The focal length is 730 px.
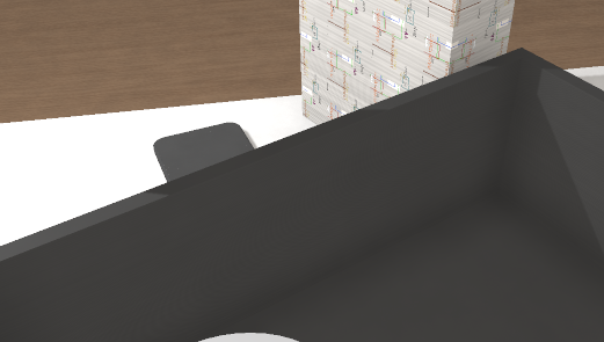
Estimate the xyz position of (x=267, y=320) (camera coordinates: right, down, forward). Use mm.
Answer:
(-22, 94, 464)

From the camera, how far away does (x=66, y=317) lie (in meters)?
0.384

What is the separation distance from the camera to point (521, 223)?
20.85 inches

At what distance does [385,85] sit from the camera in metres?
0.544

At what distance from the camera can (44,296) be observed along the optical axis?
1.211 feet

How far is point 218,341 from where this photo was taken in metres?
0.331

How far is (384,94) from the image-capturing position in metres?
0.549

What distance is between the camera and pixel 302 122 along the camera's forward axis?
64.7cm

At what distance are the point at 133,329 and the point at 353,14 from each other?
0.899 ft

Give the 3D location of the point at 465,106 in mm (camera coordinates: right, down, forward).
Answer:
(108, -43, 479)

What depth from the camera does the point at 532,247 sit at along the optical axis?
20.04 inches

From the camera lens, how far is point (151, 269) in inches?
15.72

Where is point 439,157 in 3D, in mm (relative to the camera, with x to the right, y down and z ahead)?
(93, -9, 493)
